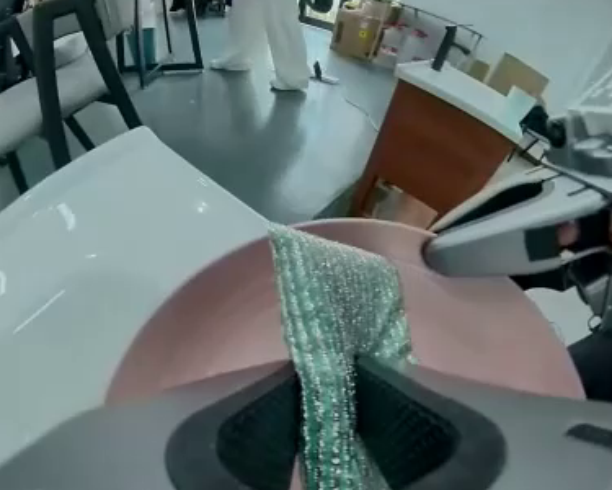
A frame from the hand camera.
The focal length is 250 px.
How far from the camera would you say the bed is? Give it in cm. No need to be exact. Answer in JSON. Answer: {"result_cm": null}
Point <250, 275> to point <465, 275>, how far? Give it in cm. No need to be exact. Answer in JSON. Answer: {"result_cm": 12}
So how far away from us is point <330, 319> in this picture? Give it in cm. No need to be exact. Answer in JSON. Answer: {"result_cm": 10}
